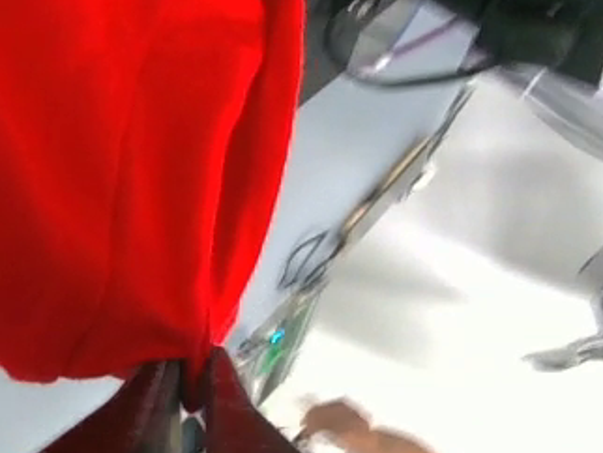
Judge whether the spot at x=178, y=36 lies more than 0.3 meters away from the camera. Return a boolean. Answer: false
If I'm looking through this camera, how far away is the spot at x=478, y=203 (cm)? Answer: ~110.5 centimeters
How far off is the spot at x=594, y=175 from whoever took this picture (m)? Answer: ~0.997 meters
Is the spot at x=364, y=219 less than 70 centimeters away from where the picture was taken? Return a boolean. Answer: false
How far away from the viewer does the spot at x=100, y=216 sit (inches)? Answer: ~6.5 inches
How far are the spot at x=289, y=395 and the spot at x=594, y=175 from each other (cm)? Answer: ~59.4 centimeters
